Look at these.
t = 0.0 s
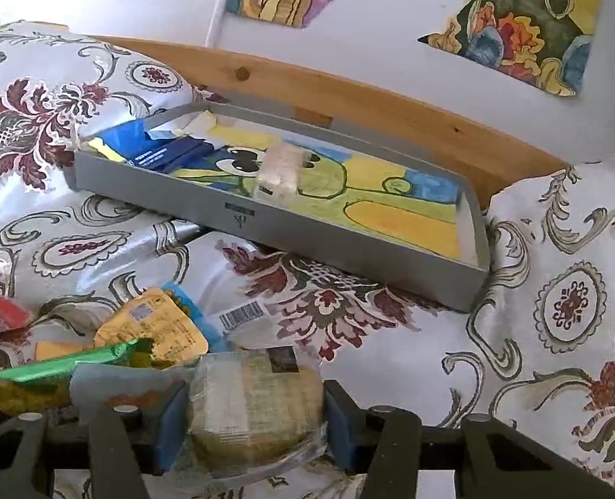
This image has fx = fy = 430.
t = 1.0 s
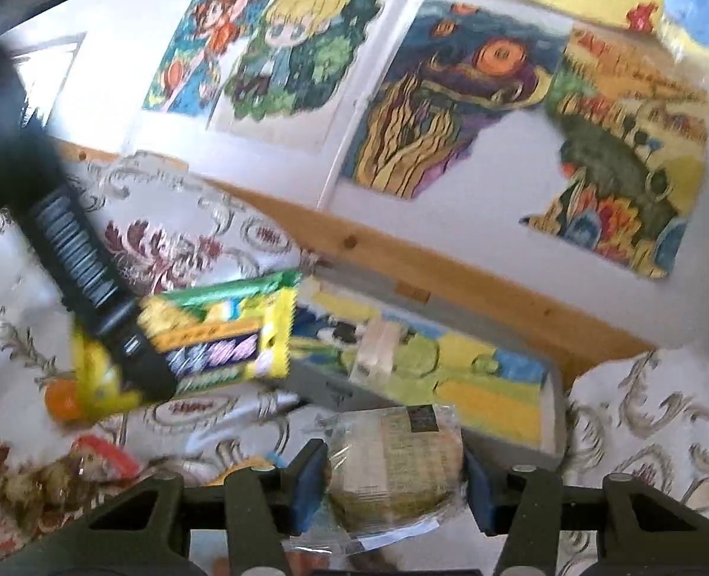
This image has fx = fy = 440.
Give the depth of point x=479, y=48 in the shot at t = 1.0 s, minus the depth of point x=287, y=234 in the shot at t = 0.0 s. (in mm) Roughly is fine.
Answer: 314 millimeters
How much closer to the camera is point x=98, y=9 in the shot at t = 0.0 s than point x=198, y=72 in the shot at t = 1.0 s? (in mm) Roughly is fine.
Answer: 185 millimeters
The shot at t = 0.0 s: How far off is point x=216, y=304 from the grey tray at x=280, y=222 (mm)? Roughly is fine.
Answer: 75 millimeters
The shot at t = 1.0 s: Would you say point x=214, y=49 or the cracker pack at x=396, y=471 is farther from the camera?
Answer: point x=214, y=49
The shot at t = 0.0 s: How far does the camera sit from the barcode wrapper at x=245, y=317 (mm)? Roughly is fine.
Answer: 266 millimeters
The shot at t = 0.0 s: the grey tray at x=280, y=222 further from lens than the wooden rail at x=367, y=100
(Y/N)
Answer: N
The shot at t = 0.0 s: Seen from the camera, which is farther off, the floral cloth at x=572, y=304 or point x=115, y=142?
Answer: point x=115, y=142
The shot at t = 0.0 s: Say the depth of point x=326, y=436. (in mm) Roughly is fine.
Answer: 121 millimeters
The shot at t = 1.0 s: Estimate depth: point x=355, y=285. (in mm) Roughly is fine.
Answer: 610 millimeters
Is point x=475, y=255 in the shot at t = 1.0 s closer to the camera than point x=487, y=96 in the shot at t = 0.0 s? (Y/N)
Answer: N
